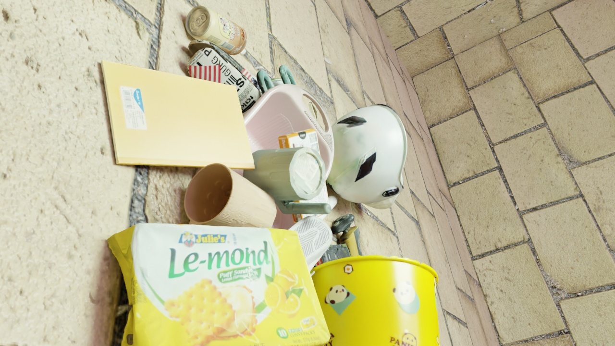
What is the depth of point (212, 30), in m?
0.782
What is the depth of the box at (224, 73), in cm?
78.3
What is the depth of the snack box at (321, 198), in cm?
76.3
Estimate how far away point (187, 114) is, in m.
0.605
